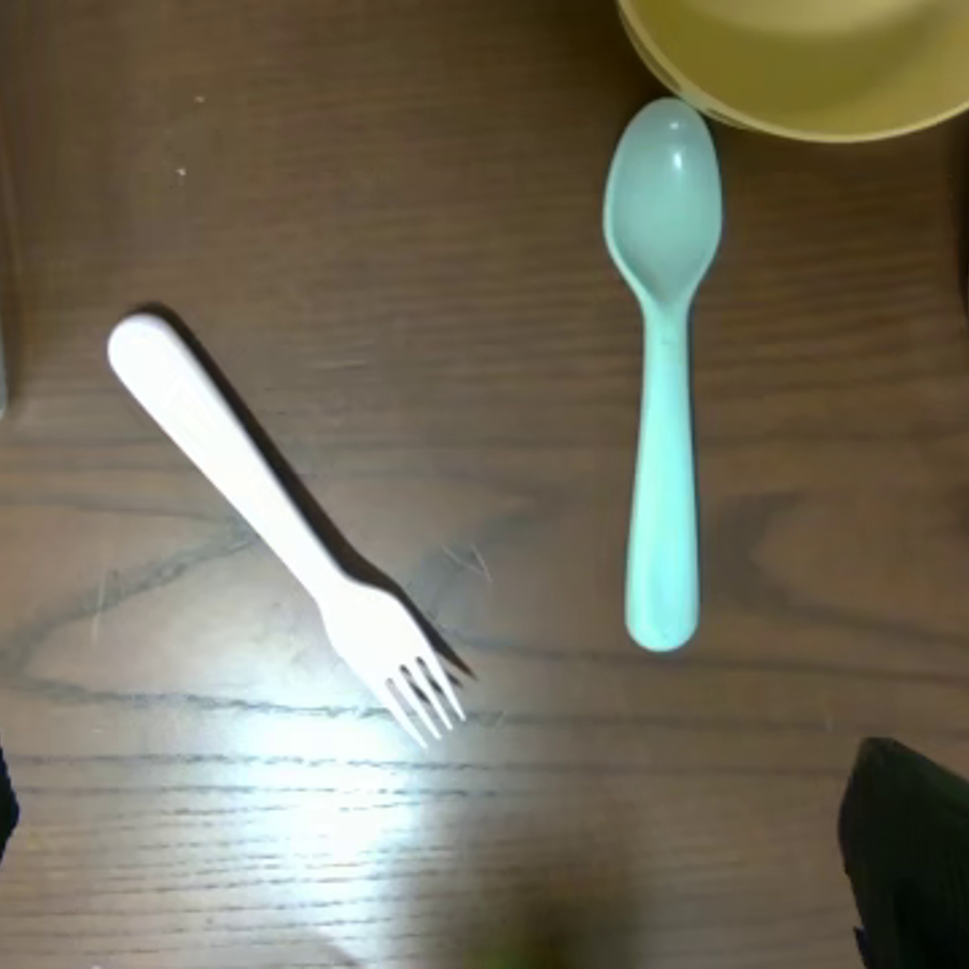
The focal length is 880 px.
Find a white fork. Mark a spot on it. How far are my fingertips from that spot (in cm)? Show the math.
Where the fingertips would meet: at (410, 801), depth ≈ 9.5 cm
White fork: at (286, 526), depth ≈ 27.2 cm
Ahead = object depth - fingertip depth = 27.2 - 9.5 = 17.7 cm
Right of the fingertips ≈ -3.9 cm
Down from the fingertips ≈ -2.1 cm
Distance = √(ahead² + right² + down²) = √(17.7² + (-3.9)² + (-2.1)²) = 18.2 cm
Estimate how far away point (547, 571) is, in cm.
27.5
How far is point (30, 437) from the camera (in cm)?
27.5
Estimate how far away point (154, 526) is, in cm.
27.8
